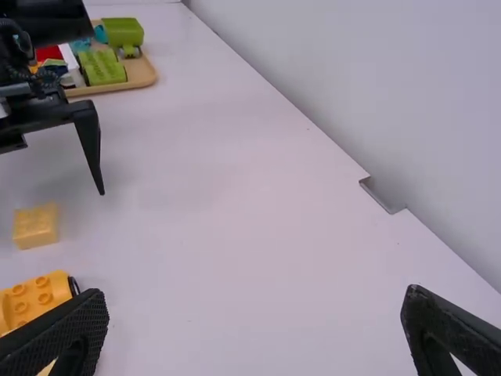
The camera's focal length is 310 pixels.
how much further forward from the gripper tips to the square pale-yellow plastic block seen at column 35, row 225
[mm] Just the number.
174

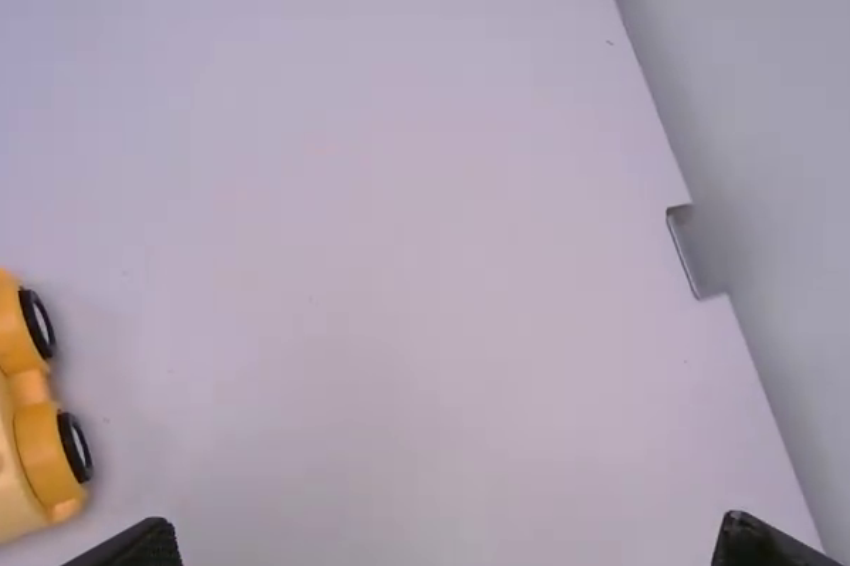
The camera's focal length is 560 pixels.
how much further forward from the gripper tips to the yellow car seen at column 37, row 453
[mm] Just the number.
78

